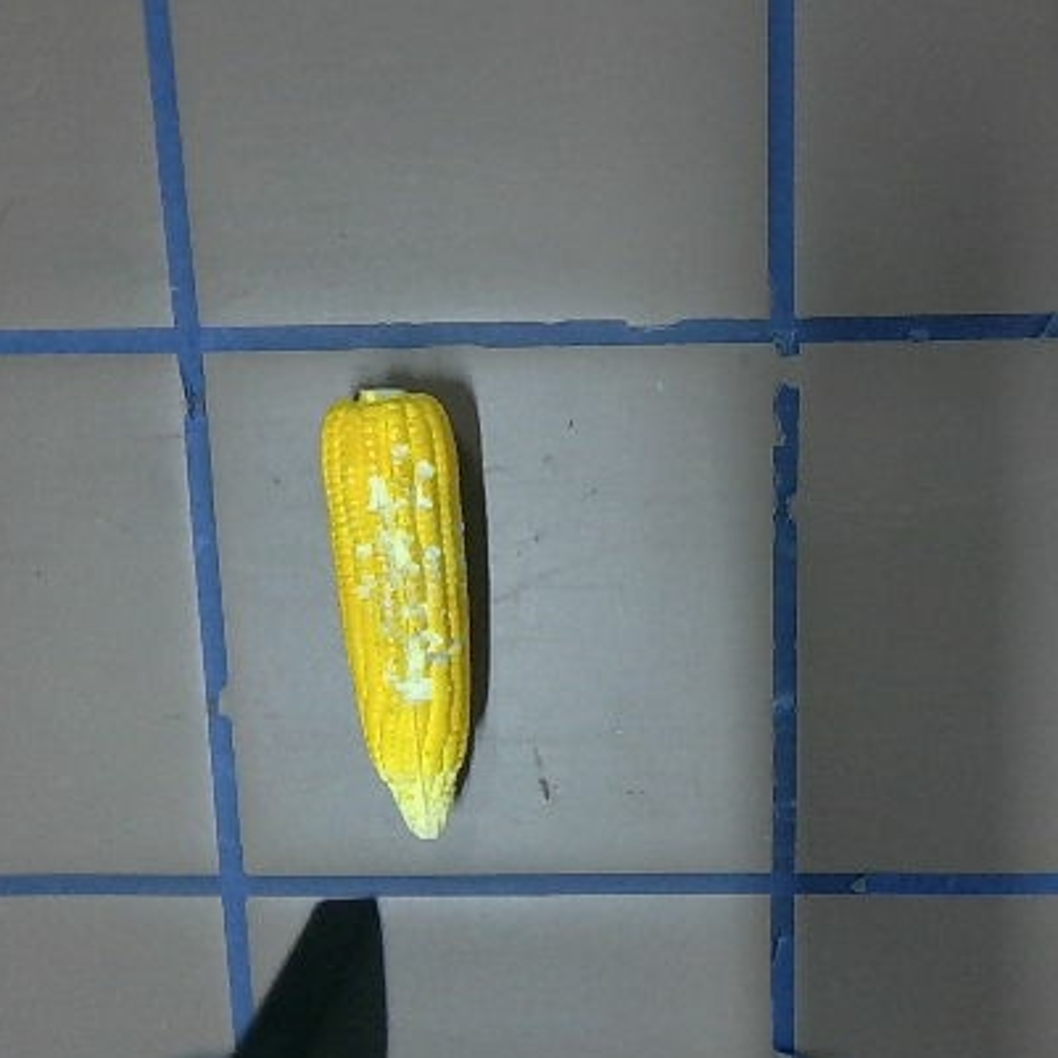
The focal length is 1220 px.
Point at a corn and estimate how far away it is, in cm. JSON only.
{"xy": [389, 447], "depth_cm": 44.5}
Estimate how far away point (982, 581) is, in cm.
49.9
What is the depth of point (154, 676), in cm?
51.3
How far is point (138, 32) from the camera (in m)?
0.465
